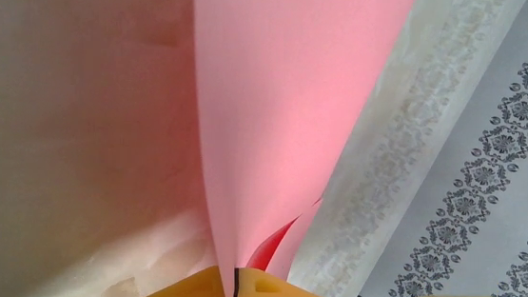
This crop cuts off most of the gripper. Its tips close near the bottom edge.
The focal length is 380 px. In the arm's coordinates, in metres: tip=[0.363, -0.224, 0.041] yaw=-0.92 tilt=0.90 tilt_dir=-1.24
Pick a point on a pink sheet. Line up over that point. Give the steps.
Pink sheet: pixel (304, 2)
Spot straight below the gripper: (165, 232)
Error right in the picture ≈ 0.052 m
Error up in the picture ≈ 0.052 m
Picture right, in the arm's axes = (cos(yaw), sin(yaw)) = (cos(-0.92), sin(-0.92)) = (0.606, -0.796)
Picture up, in the arm's axes = (-sin(yaw), cos(yaw)) = (0.796, 0.606)
Move = error right · picture right + error up · picture up = 0.052 · (0.606, -0.796) + 0.052 · (0.796, 0.606) = (0.073, -0.010) m
Target = tip + move = (0.363, -0.224) + (0.073, -0.010) = (0.436, -0.234) m
Length of the move = √(0.073² + (-0.010)²) = 0.074 m
Already lined up (within 0.02 m)? 0.074 ≥ 0.02, so no
